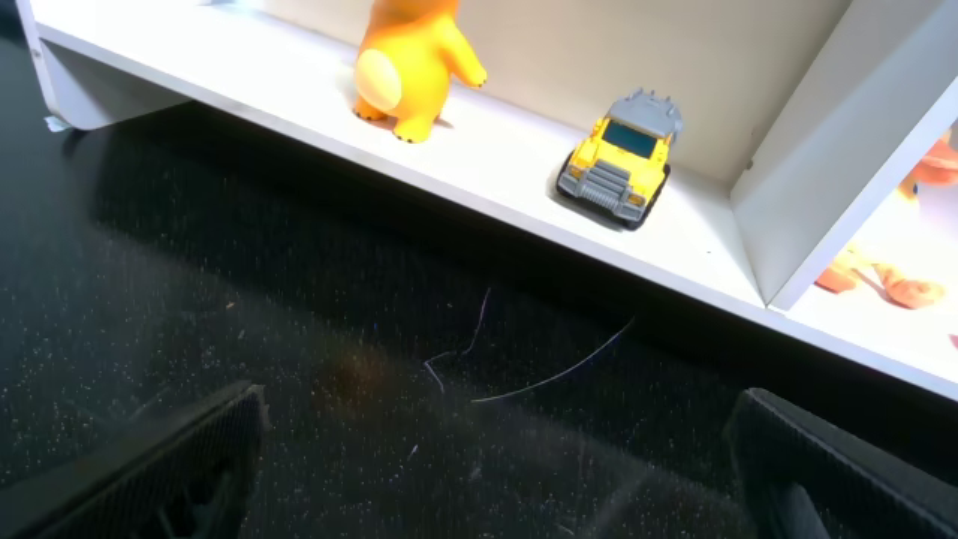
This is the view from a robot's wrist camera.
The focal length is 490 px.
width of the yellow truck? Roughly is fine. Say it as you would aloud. Five centimetres
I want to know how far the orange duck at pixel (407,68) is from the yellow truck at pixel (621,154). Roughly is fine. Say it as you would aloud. Fourteen centimetres
